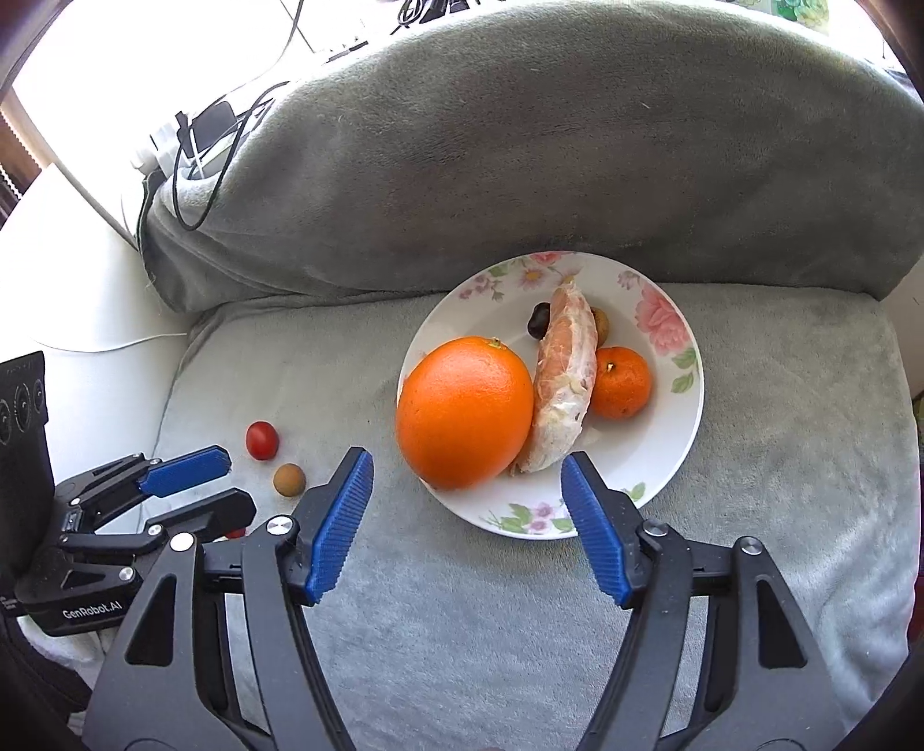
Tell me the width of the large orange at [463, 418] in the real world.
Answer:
Approx. 7.0 centimetres.
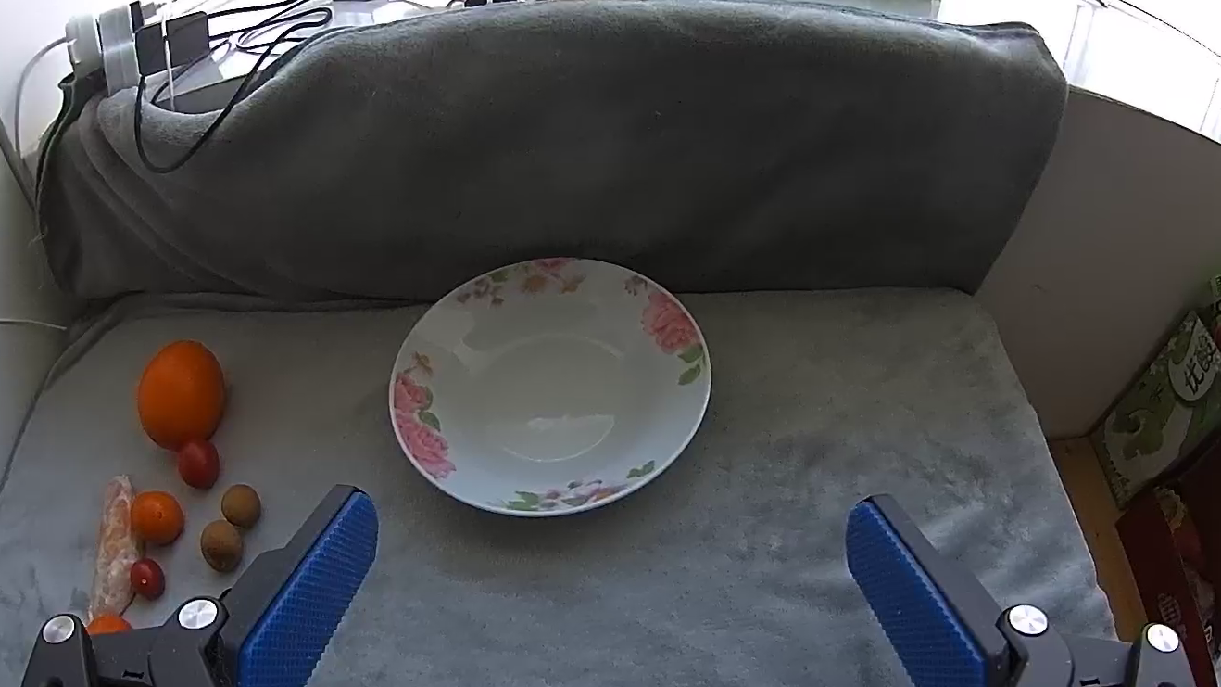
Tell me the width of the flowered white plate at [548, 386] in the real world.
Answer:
Approx. 17.7 centimetres.
